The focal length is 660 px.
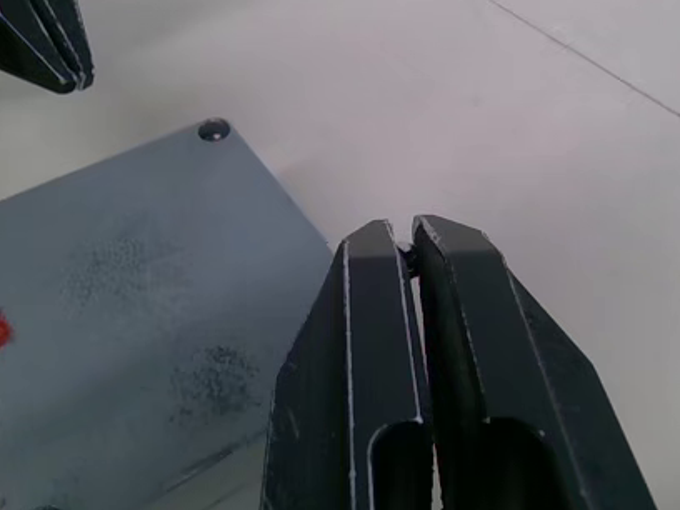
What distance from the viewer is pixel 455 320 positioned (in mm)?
72

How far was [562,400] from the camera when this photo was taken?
0.064 metres

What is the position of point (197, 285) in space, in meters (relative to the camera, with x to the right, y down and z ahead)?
(-0.027, 0.006, 0.125)

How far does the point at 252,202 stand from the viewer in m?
0.139

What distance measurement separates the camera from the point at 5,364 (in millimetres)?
113

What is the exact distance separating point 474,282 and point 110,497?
0.064m

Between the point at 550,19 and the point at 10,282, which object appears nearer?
the point at 10,282

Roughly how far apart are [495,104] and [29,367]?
0.182m

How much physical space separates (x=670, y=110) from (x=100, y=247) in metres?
0.208

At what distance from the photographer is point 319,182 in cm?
20.9

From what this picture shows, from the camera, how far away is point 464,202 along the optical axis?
204 mm

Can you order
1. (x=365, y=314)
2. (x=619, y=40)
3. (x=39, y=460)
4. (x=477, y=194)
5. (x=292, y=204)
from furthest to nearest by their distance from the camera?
(x=619, y=40) > (x=477, y=194) > (x=292, y=204) > (x=39, y=460) > (x=365, y=314)

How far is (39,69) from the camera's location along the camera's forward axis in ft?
0.415

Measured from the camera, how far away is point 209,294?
0.406 feet

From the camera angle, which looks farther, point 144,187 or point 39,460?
point 144,187

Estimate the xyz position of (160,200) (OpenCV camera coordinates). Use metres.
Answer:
(-0.038, -0.012, 0.139)

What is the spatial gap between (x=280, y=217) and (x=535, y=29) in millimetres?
187

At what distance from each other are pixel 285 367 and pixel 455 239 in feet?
0.099

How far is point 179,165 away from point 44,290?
0.040 m

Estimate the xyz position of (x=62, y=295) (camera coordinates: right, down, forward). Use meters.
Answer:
(-0.051, 0.007, 0.122)

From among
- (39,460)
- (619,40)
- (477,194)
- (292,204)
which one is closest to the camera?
(39,460)

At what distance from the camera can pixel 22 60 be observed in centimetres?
12.7

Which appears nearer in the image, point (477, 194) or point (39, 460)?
point (39, 460)
